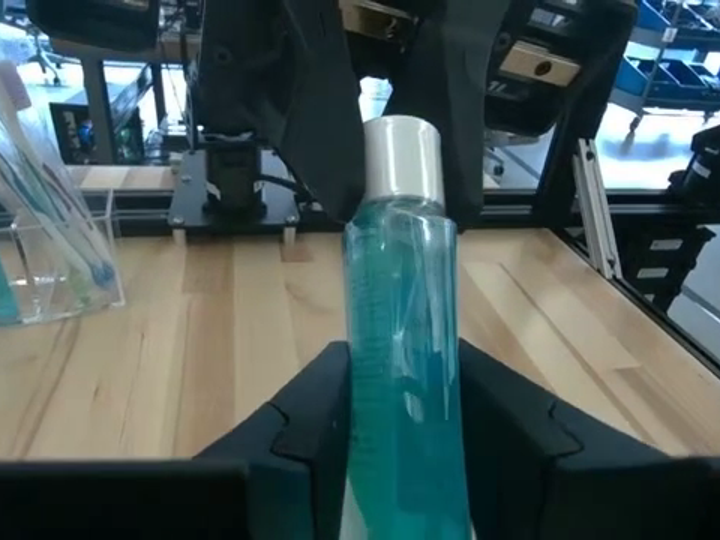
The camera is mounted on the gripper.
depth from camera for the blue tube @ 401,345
about 9.1 centimeters
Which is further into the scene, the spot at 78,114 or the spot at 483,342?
the spot at 78,114
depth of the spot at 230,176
about 47.0 centimeters
